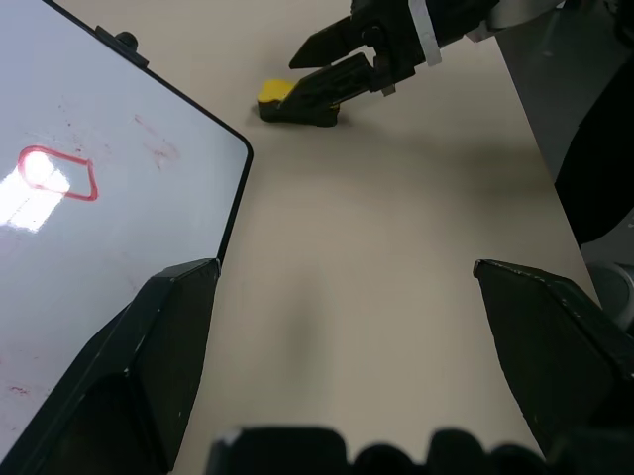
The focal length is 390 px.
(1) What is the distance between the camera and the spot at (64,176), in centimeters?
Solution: 17.6 centimeters.
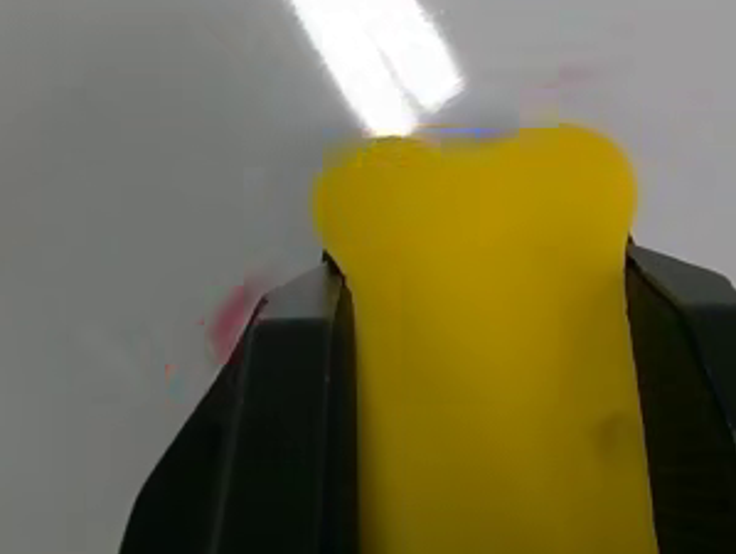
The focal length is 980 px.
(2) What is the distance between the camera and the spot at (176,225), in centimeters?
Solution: 11.7 centimeters.
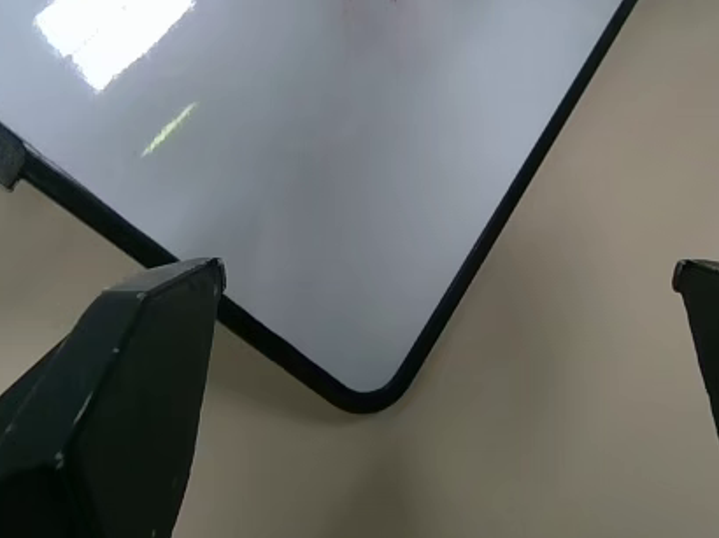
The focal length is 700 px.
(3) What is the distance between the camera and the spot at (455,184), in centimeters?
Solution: 16.9 centimeters.
